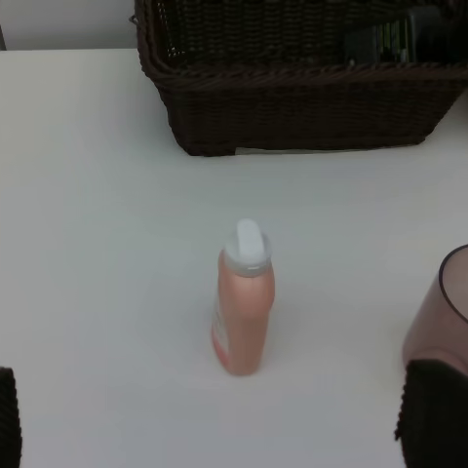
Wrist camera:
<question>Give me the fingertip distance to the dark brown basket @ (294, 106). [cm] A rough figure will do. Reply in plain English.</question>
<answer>The dark brown basket sits 39 centimetres from the gripper's fingertips.</answer>
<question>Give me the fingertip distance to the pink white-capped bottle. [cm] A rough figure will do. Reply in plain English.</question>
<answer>The pink white-capped bottle sits 22 centimetres from the gripper's fingertips.</answer>
